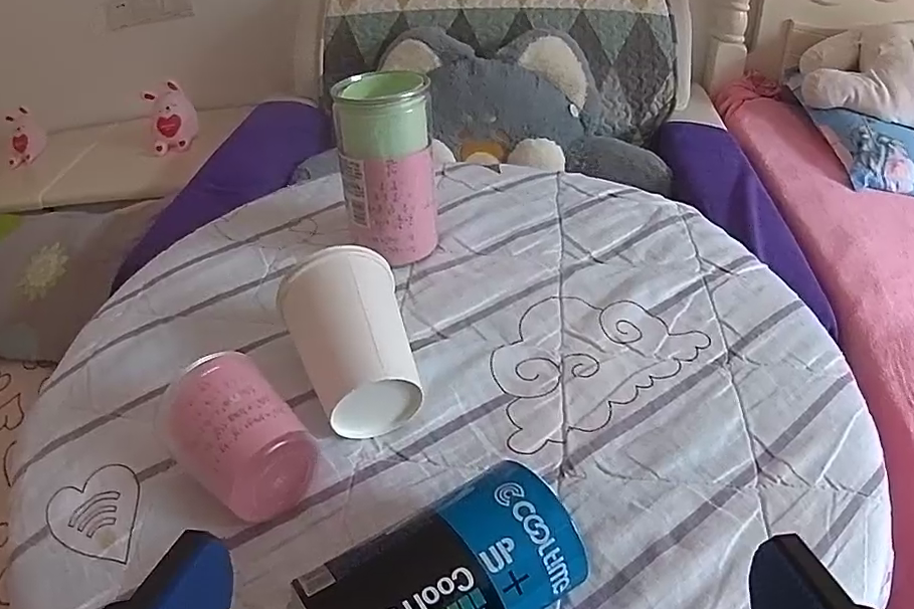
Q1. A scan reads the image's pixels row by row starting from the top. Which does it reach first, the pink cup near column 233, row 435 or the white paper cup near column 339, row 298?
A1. the white paper cup

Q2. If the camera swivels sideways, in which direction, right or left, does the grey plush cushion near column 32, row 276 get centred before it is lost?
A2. left

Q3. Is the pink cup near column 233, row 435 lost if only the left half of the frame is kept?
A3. no

